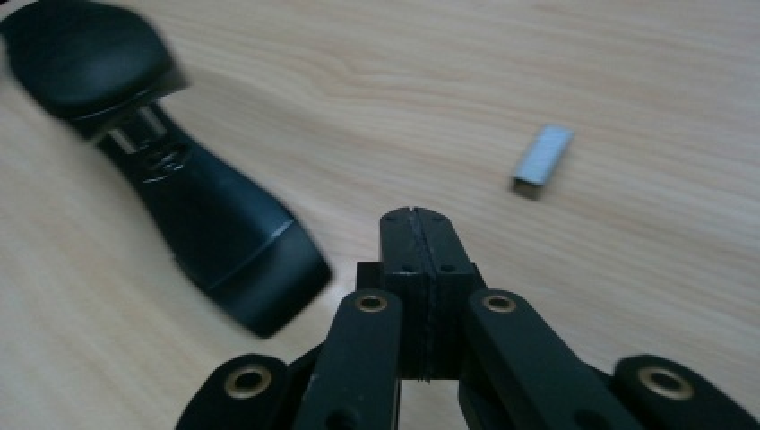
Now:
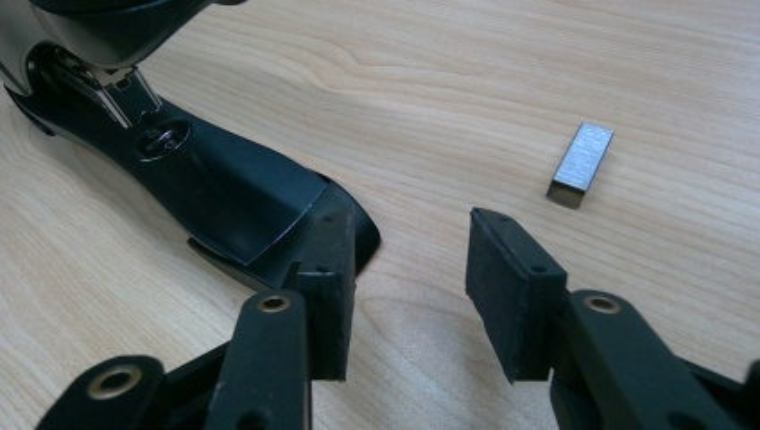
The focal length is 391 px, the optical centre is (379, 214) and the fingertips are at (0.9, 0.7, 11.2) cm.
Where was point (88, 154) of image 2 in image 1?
[107, 168]
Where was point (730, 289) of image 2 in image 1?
[659, 266]
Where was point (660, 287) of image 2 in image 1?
[600, 266]
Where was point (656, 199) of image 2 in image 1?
[607, 191]
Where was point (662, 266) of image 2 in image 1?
[605, 248]
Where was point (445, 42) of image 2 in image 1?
[432, 49]
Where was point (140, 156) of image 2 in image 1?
[144, 177]
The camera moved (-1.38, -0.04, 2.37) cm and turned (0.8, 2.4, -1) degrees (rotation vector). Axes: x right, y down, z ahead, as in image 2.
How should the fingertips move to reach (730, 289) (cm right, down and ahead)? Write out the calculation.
Same point in image 1: (659, 266)
Lens distortion: small
With the camera's turn undone = (659, 266) rotated by (-0.8, -2.4, 1) degrees = (634, 275)
Disparity in x = 634 - 730 = -96 px
Pixels from centre = 634 - 379 = 255 px
Depth = (focal length * move right - pixels from centre * move ahead) / disparity = (391 * (-1.38) - 255 * 2.37) / (-96) = (-539.58 - 604.35) / (-96) = -1143.93 / (-96) = 11.9 cm
Right of the camera = (x - centre x) * depth / focal length = (730 - 379) * 11.9 / 391 = 10.7 cm
Down from the camera = (y - centre y) * depth / focal length = (289 - 214) * 11.9 / 391 = 2.3 cm
Offset = (right, down, depth) - fingertips = (10.7, 2.3, 11.9) - (0.9, 0.7, 11.2) = (9.8, 1.6, 0.7) cm
Would closing now pinch that exact spot? no
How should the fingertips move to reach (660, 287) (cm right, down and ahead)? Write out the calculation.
Same point in image 1: (600, 266)
Lens distortion: small
With the camera's turn undone = (600, 266) rotated by (-0.8, -2.4, 1) degrees = (578, 274)
Disparity in x = 578 - 660 = -82 px
Pixels from centre = 578 - 379 = 199 px
Depth = (focal length * move right - pixels from centre * move ahead) / disparity = (391 * (-1.38) - 199 * 2.37) / (-82) = (-539.58 - 471.63) / (-82) = -1011.21 / (-82) = 12.3 cm
Right of the camera = (x - centre x) * depth / focal length = (660 - 379) * 12.3 / 391 = 8.8 cm
Down from the camera = (y - centre y) * depth / focal length = (287 - 214) * 12.3 / 391 = 2.3 cm
Offset = (right, down, depth) - fingertips = (8.8, 2.3, 12.3) - (0.9, 0.7, 11.2) = (7.9, 1.6, 1.1) cm
Would closing now pinch that exact spot? no
